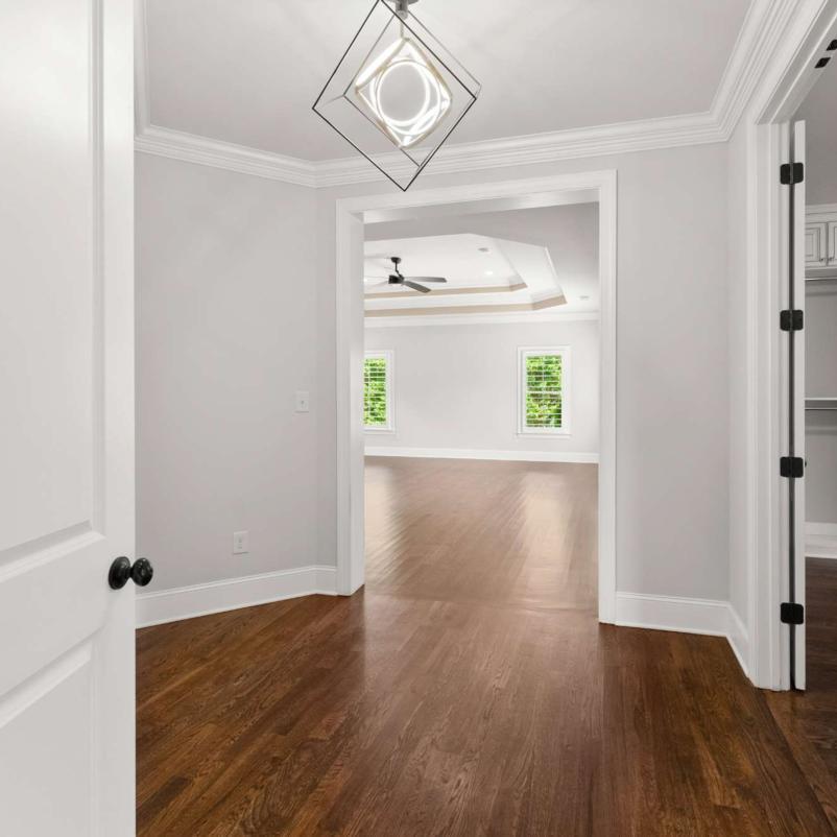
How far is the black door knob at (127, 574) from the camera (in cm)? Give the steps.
Edge pixels: (107, 573), (153, 573)
Real size ≈ 9.3 cm
Size in the image = 153 - 107 = 46 px
Focal length ≈ 490 px
Distance from the camera = focal length × real size / size in the image = 490 × 9.3 / 46 = 99.1 cm
